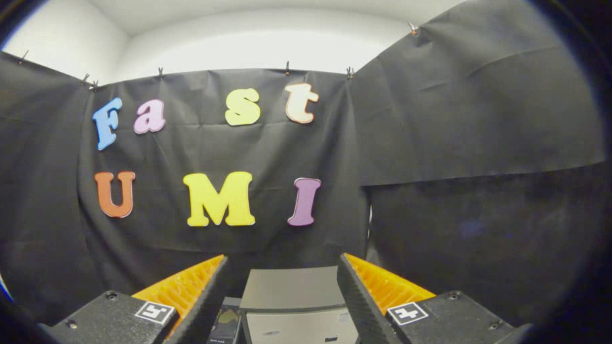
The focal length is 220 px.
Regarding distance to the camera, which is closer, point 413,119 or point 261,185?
point 413,119

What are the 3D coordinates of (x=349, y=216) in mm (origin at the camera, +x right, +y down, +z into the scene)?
(235, 273, 1123)

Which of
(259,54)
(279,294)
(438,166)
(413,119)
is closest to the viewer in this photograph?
(279,294)

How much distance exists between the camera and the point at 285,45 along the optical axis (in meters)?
1.24

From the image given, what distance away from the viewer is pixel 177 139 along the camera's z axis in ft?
3.33

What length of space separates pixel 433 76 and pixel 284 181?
0.90m

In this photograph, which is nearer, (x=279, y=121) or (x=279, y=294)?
(x=279, y=294)

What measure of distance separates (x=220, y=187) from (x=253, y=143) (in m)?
0.32

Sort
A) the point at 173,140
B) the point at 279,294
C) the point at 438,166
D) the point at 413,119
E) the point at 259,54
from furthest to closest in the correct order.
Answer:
1. the point at 259,54
2. the point at 173,140
3. the point at 413,119
4. the point at 438,166
5. the point at 279,294

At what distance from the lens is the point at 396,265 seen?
2.854ft

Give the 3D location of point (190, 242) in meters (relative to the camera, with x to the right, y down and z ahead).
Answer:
(-0.604, 0.435, 0.973)

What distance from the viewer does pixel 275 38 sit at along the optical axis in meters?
1.24

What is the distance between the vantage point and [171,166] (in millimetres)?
991

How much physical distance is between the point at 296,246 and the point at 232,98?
3.336 feet

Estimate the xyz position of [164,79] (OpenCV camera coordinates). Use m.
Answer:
(-0.885, -0.686, 1.036)

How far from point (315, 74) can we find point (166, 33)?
4.276ft

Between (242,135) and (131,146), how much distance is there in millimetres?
691

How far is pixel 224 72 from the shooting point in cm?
112.3

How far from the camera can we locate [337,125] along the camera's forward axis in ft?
3.99

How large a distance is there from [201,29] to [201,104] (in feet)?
2.74

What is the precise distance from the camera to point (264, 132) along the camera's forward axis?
1131 millimetres

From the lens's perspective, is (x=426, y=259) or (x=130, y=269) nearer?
(x=426, y=259)

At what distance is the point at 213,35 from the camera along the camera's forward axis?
3.799 feet
